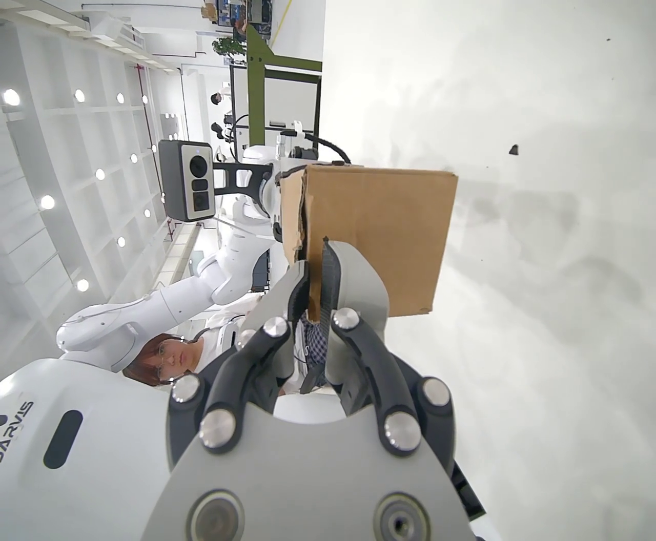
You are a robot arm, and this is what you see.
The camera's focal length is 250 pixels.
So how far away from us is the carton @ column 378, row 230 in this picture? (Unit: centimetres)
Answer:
12.7
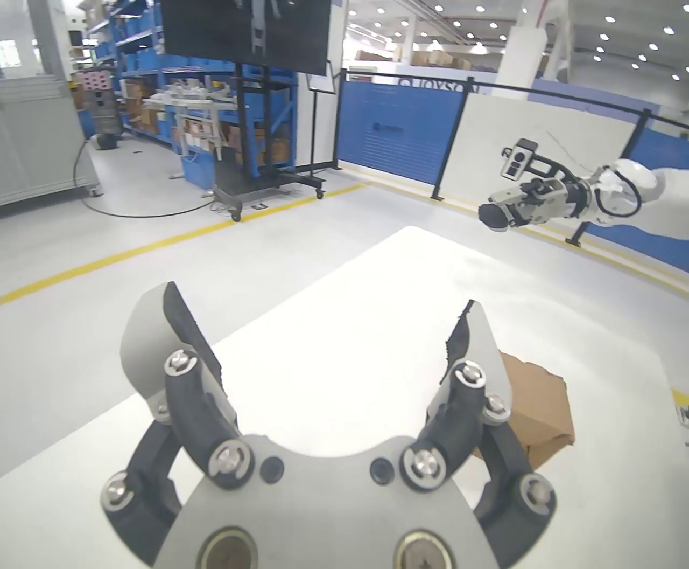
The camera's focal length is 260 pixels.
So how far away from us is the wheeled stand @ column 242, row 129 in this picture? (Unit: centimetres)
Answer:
208.2
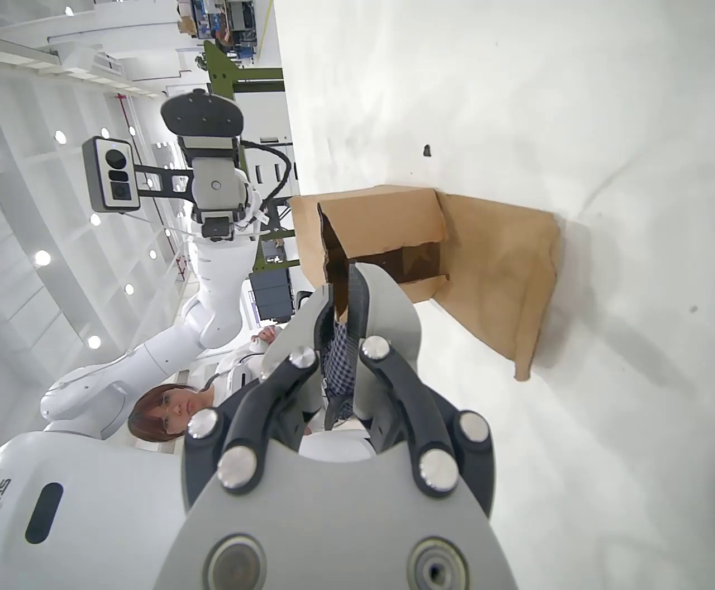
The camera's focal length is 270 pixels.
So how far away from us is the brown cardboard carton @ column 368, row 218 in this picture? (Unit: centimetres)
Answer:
14.0
